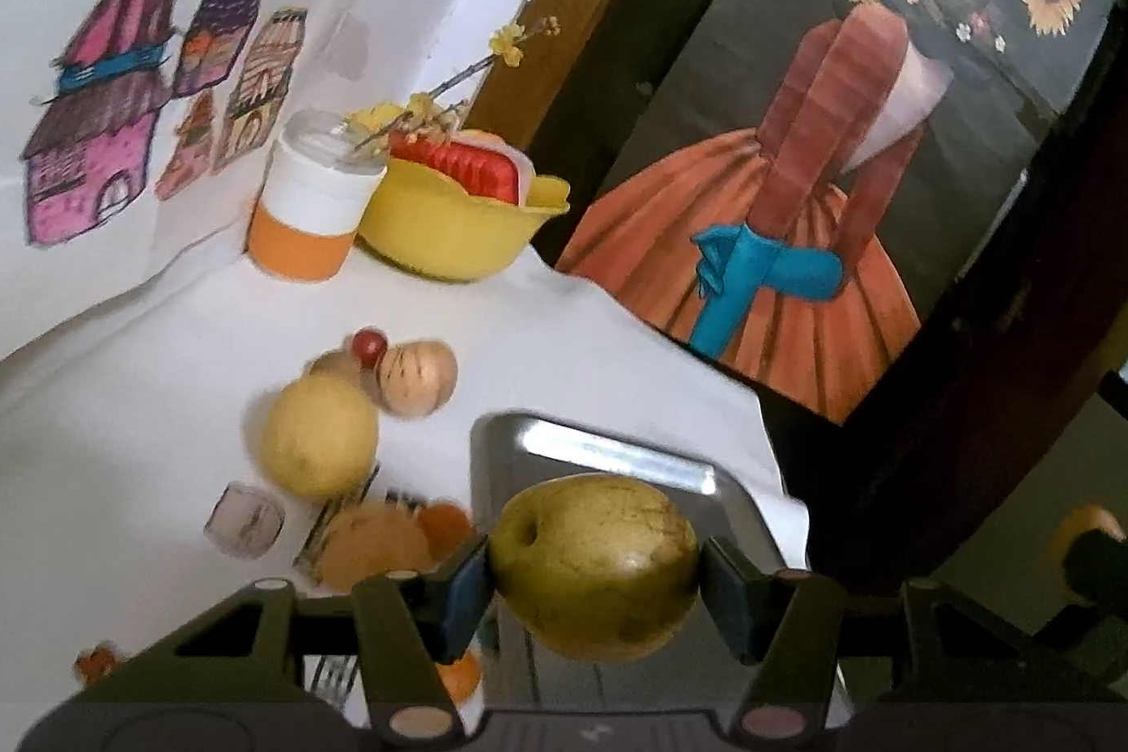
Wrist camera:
Q: Is it wrong to say the green pear isn't to the right of the yellow round fruit at (319, 431)?
A) yes
B) no
A: A) yes
Q: After rotating the image 180 degrees, does the green pear appear to the left of the yellow round fruit at (319, 431)?
A) no
B) yes
A: B) yes
Q: Which is safer from a crop that removes the bottom part of the photo, the green pear or the yellow round fruit at (319, 431)?
A) the green pear
B) the yellow round fruit
A: B) the yellow round fruit
Q: Turn the image a quarter turn counterclockwise. Which of the yellow round fruit at (319, 431) or the green pear would then be further left?
A) the yellow round fruit
B) the green pear
A: A) the yellow round fruit
